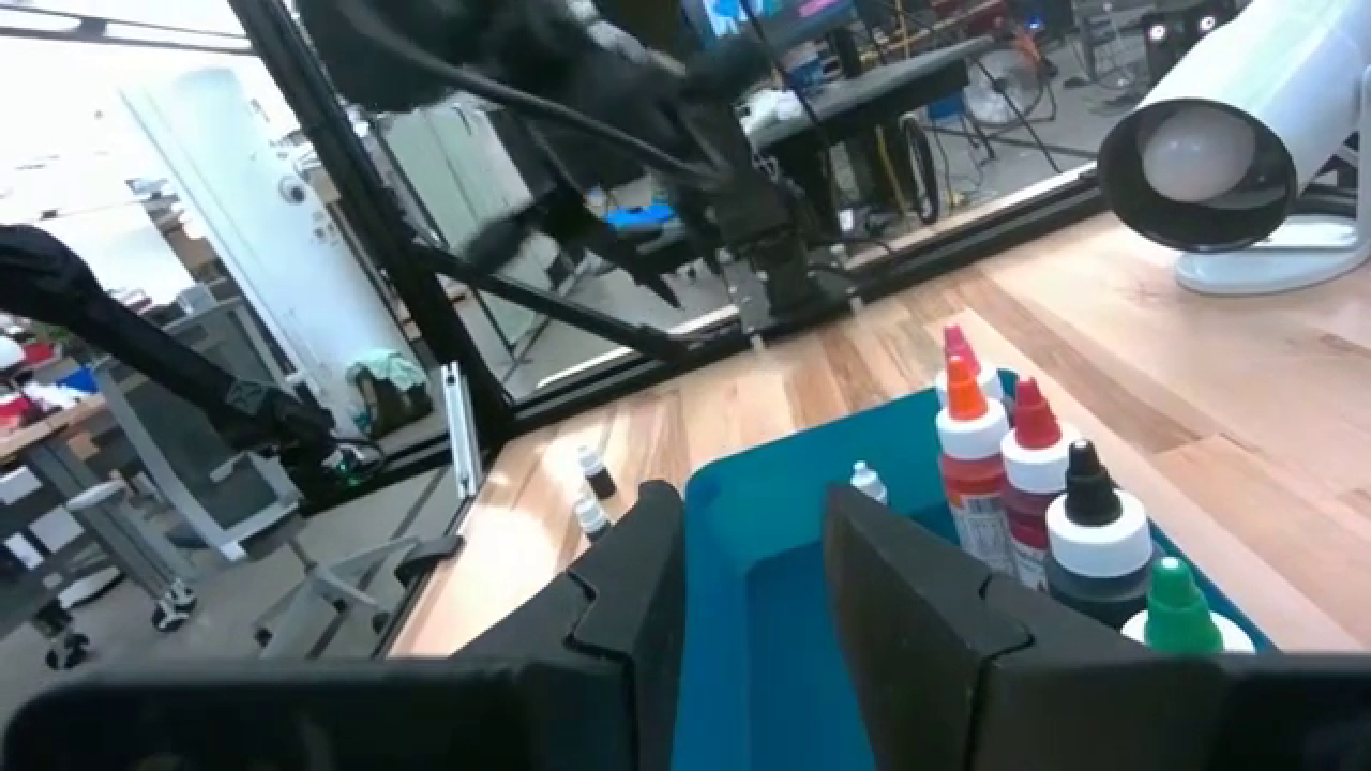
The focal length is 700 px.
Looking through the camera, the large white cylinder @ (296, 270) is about 386.5 centimetres away.
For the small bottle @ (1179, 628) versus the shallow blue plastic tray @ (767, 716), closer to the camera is the small bottle.
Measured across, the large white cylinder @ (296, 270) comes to 63.5 centimetres.
